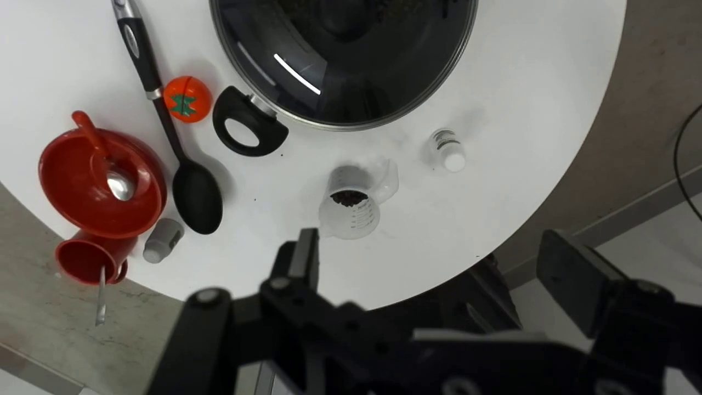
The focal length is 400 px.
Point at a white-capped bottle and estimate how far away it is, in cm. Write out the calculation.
Location: (447, 147)
Opposite edges: (436, 157), (460, 143)
Size in the image = sqrt((460 - 436)**2 + (157 - 143)**2) = 28 px
Physical size ~ 3.5 cm
Depth = focal length * physical size / size in the image = 400 * 3.5 / 28 = 50.0 cm
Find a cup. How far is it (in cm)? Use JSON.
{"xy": [89, 251], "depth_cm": 61.0}
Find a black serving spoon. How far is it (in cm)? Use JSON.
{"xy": [196, 188], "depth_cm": 59.0}
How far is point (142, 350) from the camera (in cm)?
202.2
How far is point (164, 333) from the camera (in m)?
1.942
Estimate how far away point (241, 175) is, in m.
0.602
